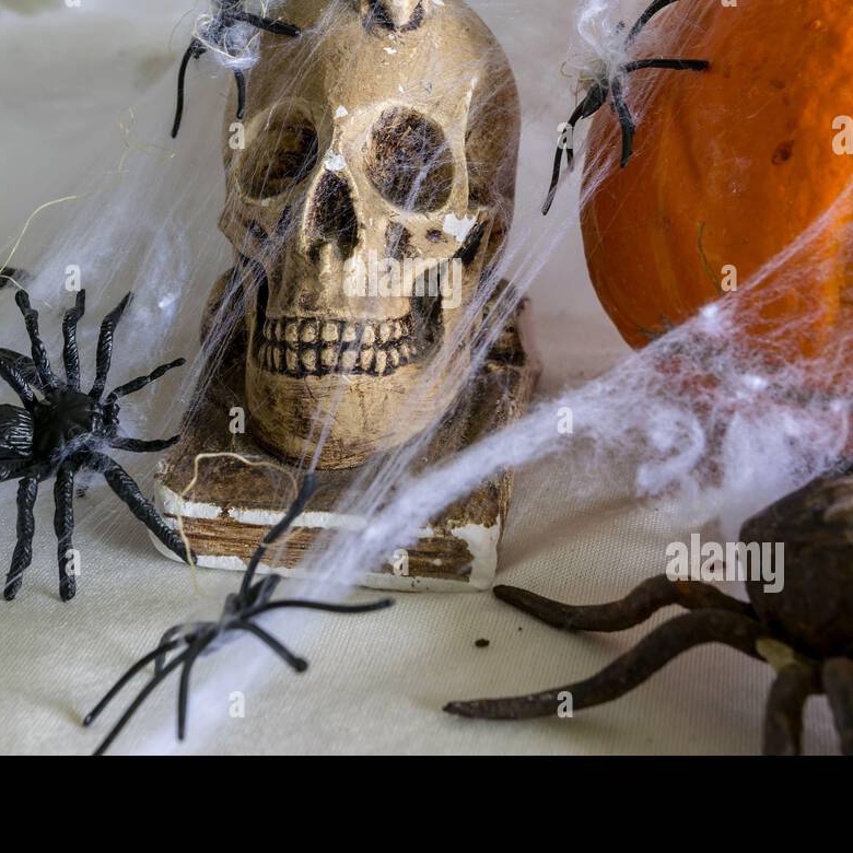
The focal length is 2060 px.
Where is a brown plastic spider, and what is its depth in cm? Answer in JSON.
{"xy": [772, 626], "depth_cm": 39.7}
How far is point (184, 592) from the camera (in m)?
0.450
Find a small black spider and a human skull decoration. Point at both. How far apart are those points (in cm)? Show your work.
Small black spider: at (223, 631), depth ~ 40.5 cm
Human skull decoration: at (365, 200), depth ~ 44.3 cm
Offset in the image plane ~ 9.1 cm
Depth offset = 44.3 - 40.5 = 3.8 cm
Total distance = sqrt(offset in the image plane**2 + depth offset**2) = sqrt(9.1**2 + 3.8**2) = 9.9 cm
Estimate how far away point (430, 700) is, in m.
0.411
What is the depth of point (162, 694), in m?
0.410
